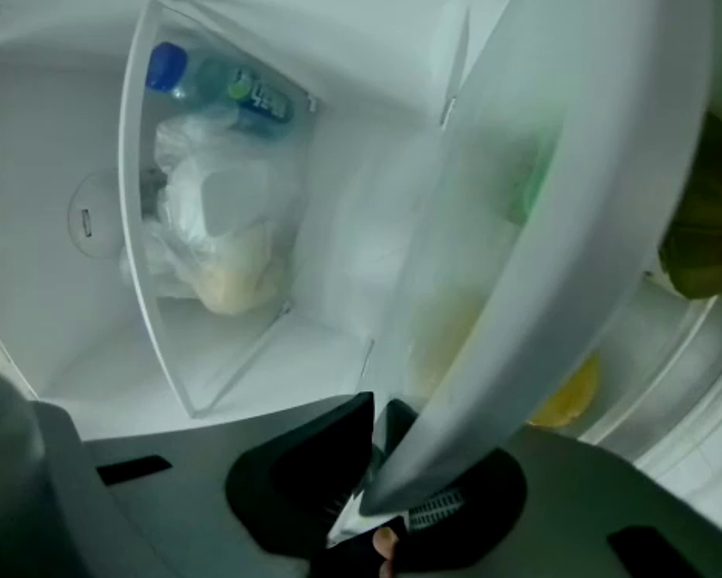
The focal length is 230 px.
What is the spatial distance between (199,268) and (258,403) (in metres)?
0.20

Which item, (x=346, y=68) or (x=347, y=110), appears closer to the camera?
(x=346, y=68)

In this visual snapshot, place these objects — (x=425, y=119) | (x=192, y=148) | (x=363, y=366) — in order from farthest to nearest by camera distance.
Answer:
(x=363, y=366) → (x=425, y=119) → (x=192, y=148)

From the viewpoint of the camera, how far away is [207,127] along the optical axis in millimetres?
169

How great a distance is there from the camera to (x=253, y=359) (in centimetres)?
36.3

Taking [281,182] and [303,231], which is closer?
[281,182]

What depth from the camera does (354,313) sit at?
0.45 meters

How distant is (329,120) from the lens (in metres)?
0.32

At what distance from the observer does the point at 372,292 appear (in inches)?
16.62

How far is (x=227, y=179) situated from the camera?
0.21 m

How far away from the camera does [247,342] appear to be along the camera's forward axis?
38.6cm

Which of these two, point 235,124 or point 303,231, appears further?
point 303,231

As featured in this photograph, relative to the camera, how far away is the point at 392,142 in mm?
308

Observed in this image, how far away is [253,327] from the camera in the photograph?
417 mm

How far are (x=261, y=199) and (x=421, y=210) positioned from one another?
23.1 centimetres

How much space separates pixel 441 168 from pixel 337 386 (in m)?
0.36

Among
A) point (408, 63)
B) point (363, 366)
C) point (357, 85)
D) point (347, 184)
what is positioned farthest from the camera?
point (363, 366)

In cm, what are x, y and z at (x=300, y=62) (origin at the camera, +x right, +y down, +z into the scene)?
(-6.7, -22.6, 17.5)

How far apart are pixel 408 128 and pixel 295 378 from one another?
1.362ft

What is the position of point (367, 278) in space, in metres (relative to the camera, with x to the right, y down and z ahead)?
(0.012, -0.019, 0.414)

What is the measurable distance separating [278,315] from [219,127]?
13.88 inches

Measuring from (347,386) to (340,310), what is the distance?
0.15 m

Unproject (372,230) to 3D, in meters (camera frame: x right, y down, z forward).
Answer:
(0.018, -0.096, 0.375)
